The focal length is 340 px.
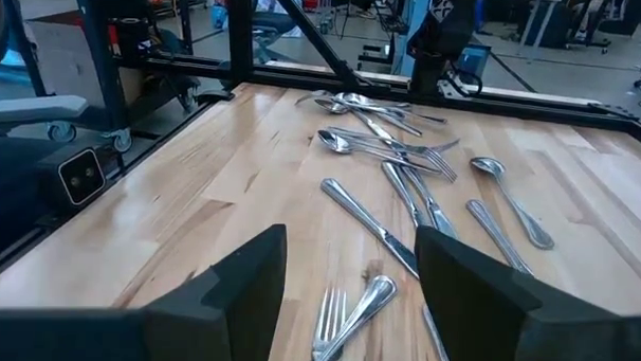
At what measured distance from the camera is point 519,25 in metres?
4.569

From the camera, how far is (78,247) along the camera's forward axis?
0.288m

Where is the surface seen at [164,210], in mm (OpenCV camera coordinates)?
(-153, 29, 336)

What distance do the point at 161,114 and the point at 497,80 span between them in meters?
2.956

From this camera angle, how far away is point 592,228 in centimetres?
36.1

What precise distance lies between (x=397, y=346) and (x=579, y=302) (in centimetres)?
19.3

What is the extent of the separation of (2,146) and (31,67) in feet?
4.619

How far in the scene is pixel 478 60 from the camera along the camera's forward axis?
7.525 ft

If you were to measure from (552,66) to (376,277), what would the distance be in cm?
473.3

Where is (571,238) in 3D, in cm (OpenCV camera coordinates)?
(25.3, 5.9, 34.3)

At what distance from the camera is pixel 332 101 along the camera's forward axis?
1.939 ft

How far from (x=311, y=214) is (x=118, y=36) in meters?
0.601

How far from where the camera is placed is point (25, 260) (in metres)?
0.272

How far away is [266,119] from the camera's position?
538 mm

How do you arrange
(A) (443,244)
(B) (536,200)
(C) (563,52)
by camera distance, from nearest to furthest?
1. (A) (443,244)
2. (B) (536,200)
3. (C) (563,52)

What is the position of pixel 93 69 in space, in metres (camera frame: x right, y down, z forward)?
(-0.978, -0.479, 1.470)

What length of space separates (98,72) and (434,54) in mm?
1469

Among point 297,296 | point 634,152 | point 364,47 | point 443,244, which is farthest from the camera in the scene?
point 364,47

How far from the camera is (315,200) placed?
0.367 metres

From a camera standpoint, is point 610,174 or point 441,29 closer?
point 610,174

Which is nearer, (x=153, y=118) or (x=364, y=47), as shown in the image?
(x=153, y=118)

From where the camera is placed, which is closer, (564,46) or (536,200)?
(536,200)

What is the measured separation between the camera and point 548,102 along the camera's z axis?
2.184 feet
